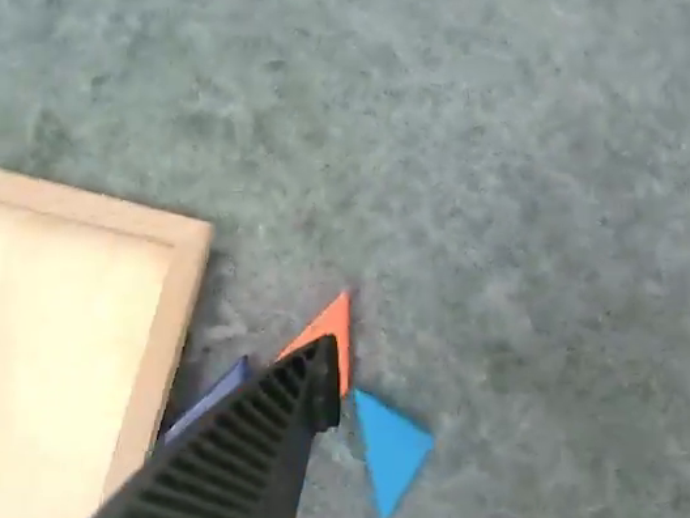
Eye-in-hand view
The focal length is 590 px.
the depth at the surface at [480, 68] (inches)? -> Approximately 9.2 in.
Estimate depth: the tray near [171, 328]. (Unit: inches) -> Approximately 8.0 in.
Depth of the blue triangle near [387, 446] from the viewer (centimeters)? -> Approximately 20.5 cm.
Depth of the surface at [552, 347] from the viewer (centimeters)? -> Approximately 22.5 cm.
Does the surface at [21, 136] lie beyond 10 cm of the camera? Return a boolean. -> True
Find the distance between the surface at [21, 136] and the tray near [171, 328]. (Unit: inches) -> Approximately 3.2 in.
